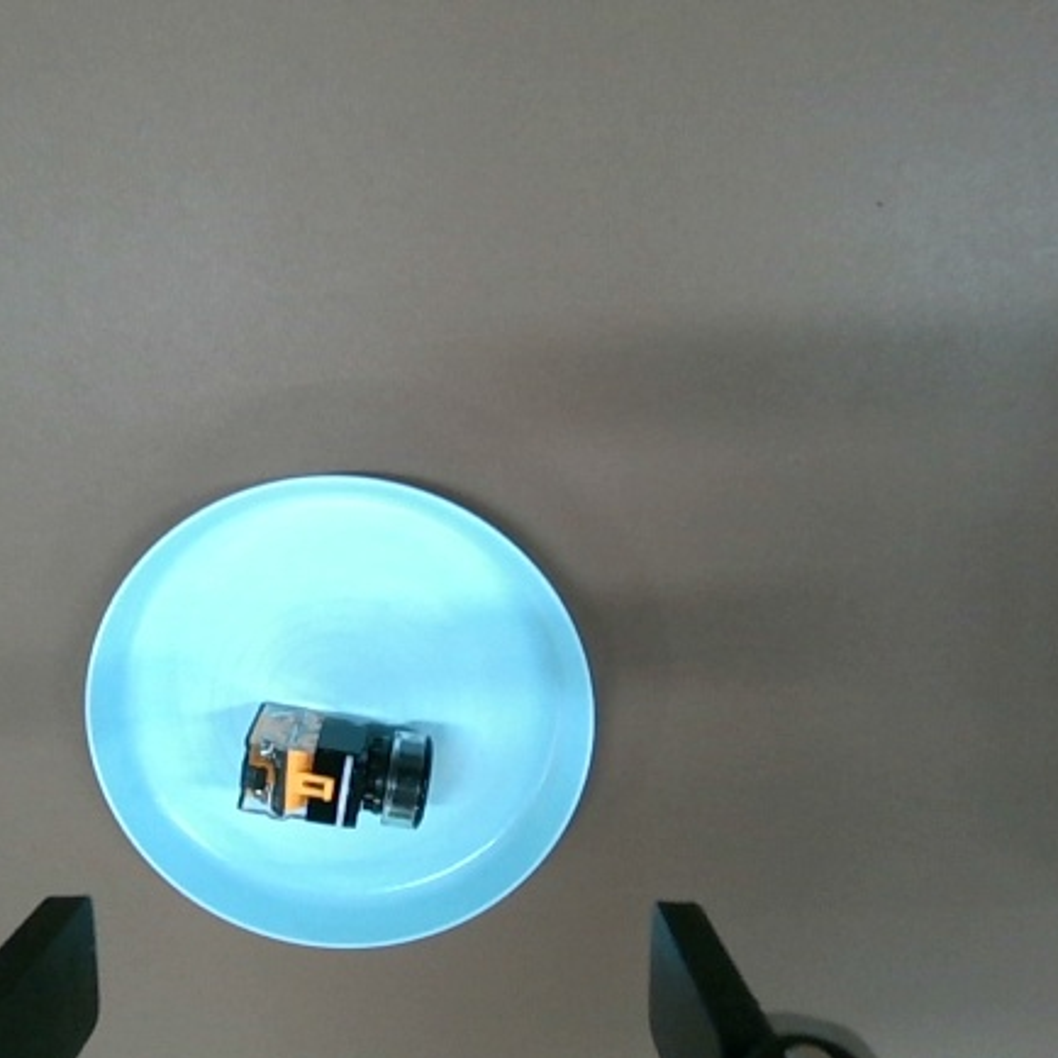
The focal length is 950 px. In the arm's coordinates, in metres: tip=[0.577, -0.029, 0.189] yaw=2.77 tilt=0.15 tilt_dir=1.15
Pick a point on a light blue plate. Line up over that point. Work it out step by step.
Light blue plate: pixel (352, 596)
Spot straight below the gripper: (407, 642)
Error right in the image ≈ -0.020 m
Error up in the image ≈ 0.018 m
Image right, in the arm's axes = (cos(yaw), sin(yaw)) = (cos(2.77), sin(2.77)) = (-0.932, 0.363)
Image up, in the arm's axes = (-sin(yaw), cos(yaw)) = (-0.363, -0.932)
Move = error right · image right + error up · image up = -0.020 · (-0.932, 0.363) + 0.018 · (-0.363, -0.932) = (0.012, -0.024) m
Goal = tip + move = (0.577, -0.029) + (0.012, -0.024) = (0.589, -0.053) m
Length of the move = √(0.012² + (-0.024)²) = 0.027 m
Lined up already (within 0.02 m)? 0.027 ≥ 0.02, so no
